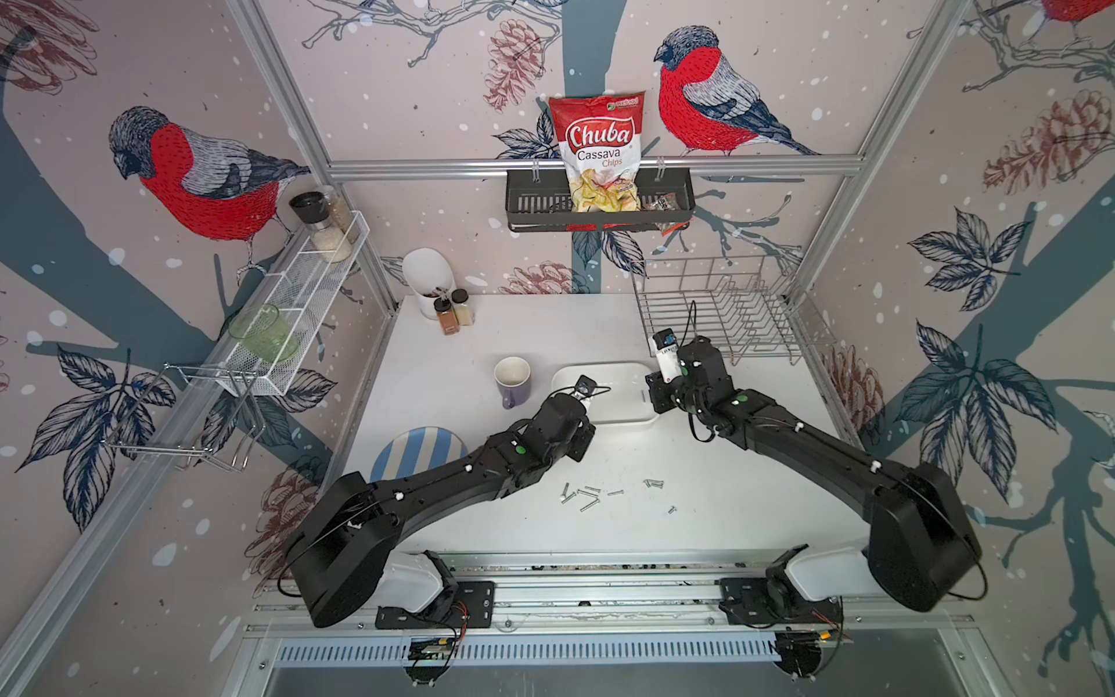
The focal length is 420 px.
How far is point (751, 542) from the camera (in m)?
0.819
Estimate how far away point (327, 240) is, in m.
0.846
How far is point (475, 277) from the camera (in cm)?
122.6
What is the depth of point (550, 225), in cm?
92.5
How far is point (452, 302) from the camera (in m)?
1.113
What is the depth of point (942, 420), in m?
0.784
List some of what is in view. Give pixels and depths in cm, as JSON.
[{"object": "black lid spice jar", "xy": [313, 208], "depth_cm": 79.9}, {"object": "black wire basket", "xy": [535, 203], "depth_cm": 95.3}, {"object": "metal wire hanger rack", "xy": [212, 415], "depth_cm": 68.5}, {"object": "white utensil holder", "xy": [431, 274], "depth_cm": 112.9}, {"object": "orange spice bottle", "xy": [450, 323], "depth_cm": 113.0}, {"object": "yellow spice bottle", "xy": [466, 315], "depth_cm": 114.7}]
